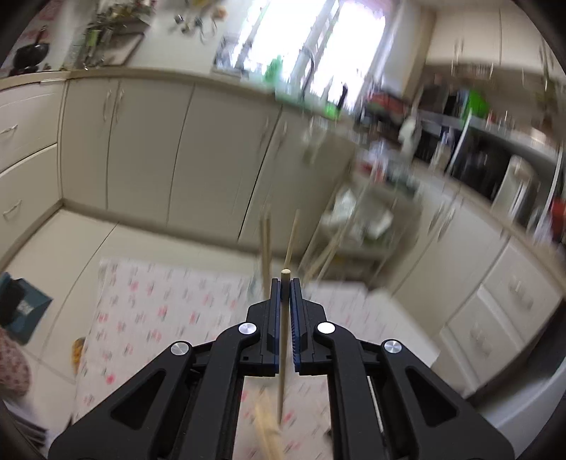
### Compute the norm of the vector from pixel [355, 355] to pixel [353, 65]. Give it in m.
About 1.837 meters.

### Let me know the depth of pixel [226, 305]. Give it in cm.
About 32.3 centimeters.

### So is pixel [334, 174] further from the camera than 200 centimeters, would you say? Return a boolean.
False

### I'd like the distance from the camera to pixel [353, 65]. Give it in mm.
About 1245 millimeters.

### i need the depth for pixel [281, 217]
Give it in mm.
About 1065 millimeters.

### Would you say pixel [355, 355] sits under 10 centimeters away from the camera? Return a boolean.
True

